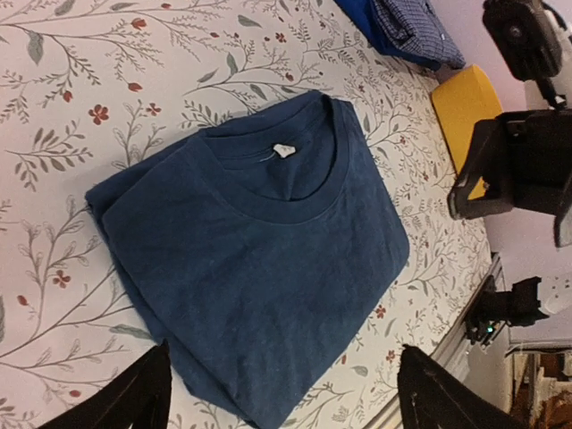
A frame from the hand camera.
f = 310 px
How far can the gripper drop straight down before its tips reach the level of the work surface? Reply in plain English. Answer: The drop is 13.8 centimetres.
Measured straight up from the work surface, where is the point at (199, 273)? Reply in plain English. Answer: It's 2.0 centimetres up.
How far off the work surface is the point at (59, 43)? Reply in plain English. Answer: Its height is 0.0 centimetres.
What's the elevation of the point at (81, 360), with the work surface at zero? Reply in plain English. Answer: It's 0.0 centimetres up.
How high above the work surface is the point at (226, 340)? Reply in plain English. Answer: Its height is 2.3 centimetres.
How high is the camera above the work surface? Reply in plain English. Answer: It's 22.2 centimetres up.
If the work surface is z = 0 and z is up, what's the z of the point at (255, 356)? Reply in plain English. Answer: It's 2.5 centimetres up.
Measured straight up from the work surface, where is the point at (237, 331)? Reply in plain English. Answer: It's 2.2 centimetres up.
